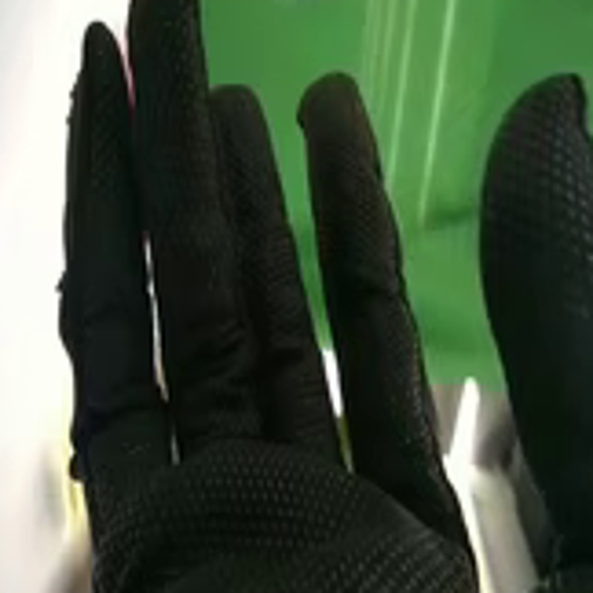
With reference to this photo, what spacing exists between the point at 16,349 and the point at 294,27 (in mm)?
1127

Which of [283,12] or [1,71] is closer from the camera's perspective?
[1,71]

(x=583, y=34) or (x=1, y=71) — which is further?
(x=583, y=34)

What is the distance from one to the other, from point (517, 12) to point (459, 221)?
38.6cm

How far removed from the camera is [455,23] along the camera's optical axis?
1.229 m

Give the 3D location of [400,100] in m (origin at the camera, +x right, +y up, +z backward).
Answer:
(0.324, 0.346, -1.296)

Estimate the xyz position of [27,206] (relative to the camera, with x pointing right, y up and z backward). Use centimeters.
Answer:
(-13.3, 2.5, -19.5)

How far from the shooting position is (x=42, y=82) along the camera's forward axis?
19.2 centimetres

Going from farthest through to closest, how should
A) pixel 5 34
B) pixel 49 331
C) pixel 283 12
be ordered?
pixel 283 12 > pixel 49 331 > pixel 5 34

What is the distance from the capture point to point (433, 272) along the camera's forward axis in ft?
4.703

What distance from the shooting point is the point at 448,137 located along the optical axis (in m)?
1.326

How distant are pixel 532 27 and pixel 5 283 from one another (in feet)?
4.576

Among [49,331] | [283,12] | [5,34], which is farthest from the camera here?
[283,12]

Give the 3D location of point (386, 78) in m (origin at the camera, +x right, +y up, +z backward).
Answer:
(0.276, 0.380, -1.278)

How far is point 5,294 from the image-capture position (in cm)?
19.0

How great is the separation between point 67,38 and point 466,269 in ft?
4.590

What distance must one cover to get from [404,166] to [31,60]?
1273 mm

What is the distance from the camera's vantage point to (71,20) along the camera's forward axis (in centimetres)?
21.1

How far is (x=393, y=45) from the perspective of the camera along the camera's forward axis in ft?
4.093

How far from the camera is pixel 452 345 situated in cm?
147.9

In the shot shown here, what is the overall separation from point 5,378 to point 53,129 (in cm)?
7.5

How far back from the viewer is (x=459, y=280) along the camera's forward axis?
143.3cm
